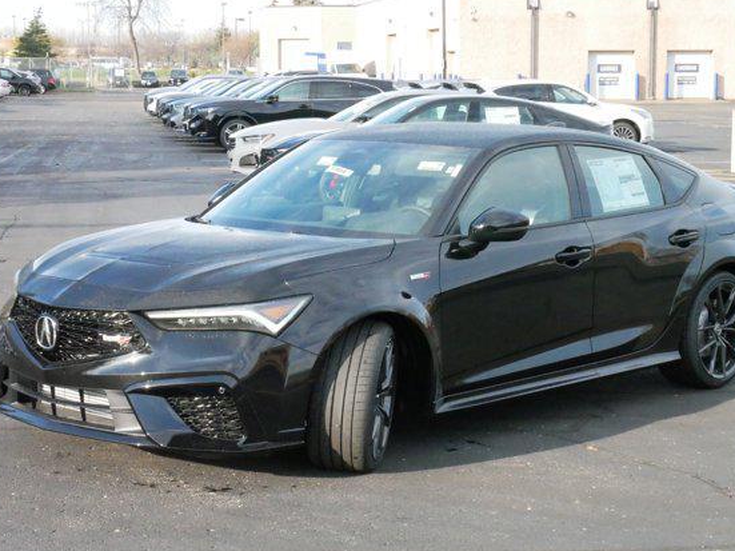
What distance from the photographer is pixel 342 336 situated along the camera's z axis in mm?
5604

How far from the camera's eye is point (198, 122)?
30264mm

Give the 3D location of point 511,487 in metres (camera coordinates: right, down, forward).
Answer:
(0.62, 0.91, 5.64)

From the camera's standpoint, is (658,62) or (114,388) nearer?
(114,388)

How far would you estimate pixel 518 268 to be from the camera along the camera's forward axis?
636 cm

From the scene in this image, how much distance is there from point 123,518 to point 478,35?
66.0m

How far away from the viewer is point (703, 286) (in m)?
7.40

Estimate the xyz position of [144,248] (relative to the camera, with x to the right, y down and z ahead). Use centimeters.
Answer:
(-101, -12, 597)

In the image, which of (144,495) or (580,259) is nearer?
(144,495)

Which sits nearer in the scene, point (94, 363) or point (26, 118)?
point (94, 363)

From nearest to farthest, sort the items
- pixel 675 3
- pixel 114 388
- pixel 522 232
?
pixel 114 388, pixel 522 232, pixel 675 3

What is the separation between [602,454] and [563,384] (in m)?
0.57

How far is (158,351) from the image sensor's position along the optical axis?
5316 mm

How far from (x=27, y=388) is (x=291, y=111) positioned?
2377 cm

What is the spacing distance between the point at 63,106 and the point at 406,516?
58077 mm

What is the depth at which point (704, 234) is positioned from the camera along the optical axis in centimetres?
739

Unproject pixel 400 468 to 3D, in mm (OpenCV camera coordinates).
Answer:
(149, 864, 5874)

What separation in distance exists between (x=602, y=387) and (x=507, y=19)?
63.6 meters

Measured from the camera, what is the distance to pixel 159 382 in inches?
208

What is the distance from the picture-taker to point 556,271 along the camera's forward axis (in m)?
6.55

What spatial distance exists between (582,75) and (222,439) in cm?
6684

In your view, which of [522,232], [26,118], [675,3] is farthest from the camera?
[675,3]

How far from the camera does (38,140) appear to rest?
108 feet
